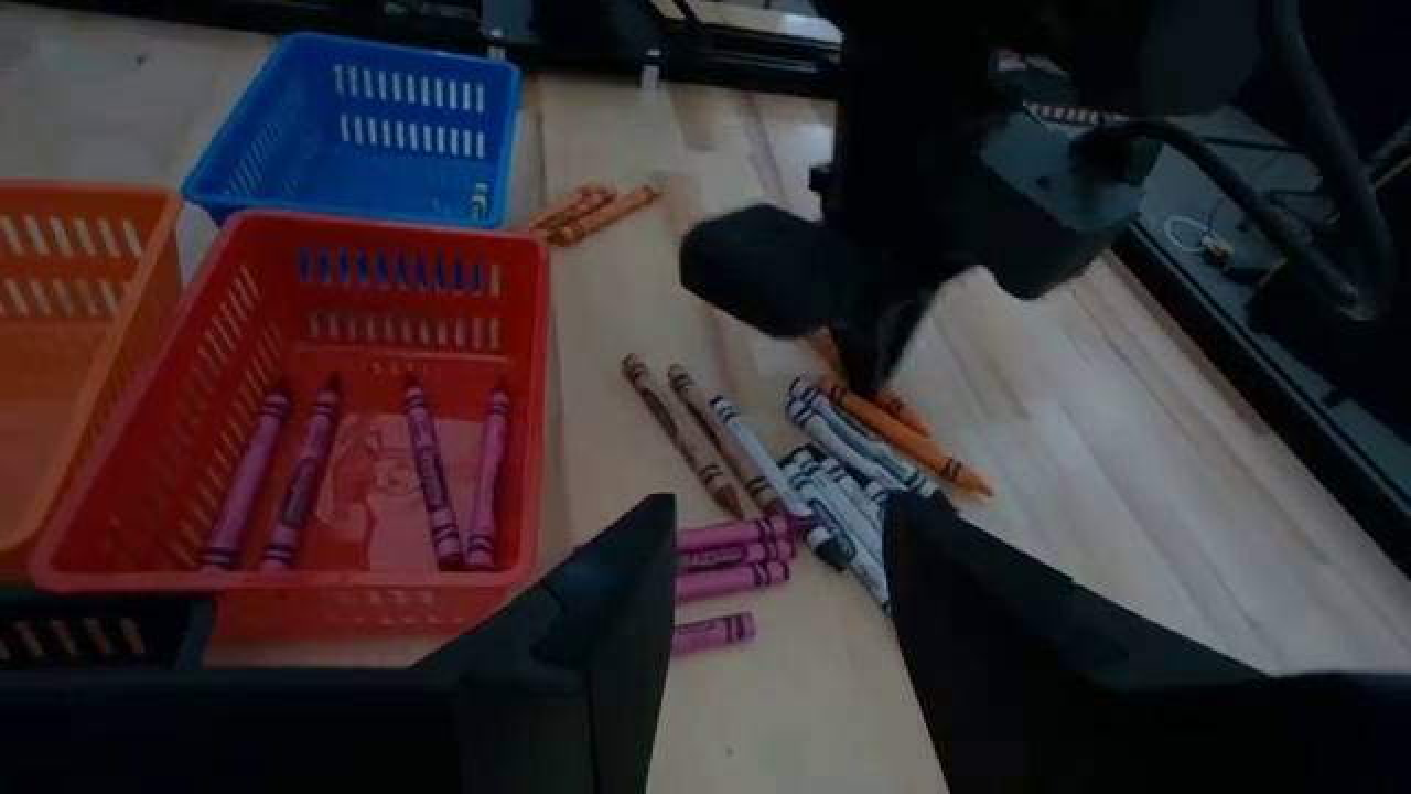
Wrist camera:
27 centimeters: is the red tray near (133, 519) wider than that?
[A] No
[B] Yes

[A]

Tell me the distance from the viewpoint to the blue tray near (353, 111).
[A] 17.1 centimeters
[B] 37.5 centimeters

[B]

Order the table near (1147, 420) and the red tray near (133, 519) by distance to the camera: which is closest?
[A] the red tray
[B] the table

[A]

